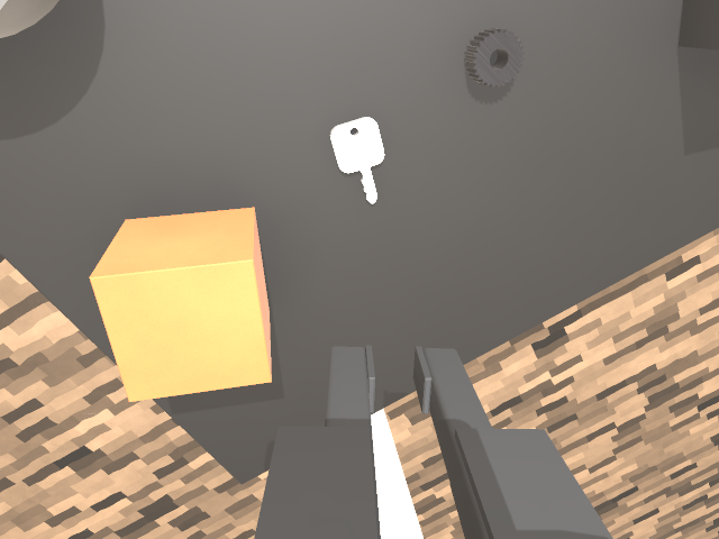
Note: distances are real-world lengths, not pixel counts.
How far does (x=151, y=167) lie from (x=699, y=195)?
30.5cm

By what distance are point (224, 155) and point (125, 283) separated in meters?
0.080

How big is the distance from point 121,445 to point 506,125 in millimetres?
1343

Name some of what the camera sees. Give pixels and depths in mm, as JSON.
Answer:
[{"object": "key", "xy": [358, 151], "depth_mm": 254}, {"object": "gear", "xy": [502, 62], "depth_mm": 243}, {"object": "block", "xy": [185, 303], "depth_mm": 210}]

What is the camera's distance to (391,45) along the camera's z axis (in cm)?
23.8

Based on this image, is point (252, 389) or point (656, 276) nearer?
point (252, 389)

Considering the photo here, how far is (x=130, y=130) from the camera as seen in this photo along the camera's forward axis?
0.236 metres

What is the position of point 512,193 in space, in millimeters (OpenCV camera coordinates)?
(84, -41, 283)

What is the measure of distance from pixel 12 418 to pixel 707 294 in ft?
5.899

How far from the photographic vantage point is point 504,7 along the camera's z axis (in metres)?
0.239

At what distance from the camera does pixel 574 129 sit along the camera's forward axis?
272 mm

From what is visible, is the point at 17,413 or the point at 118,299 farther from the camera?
the point at 17,413

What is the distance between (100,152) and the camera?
0.237 meters

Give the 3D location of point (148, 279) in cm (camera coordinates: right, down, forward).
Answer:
(-8.3, 0.4, 20.3)

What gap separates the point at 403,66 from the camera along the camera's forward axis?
0.243 meters

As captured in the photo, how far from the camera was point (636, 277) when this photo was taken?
1345 millimetres

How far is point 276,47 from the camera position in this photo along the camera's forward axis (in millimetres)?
230

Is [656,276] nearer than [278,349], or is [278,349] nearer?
[278,349]
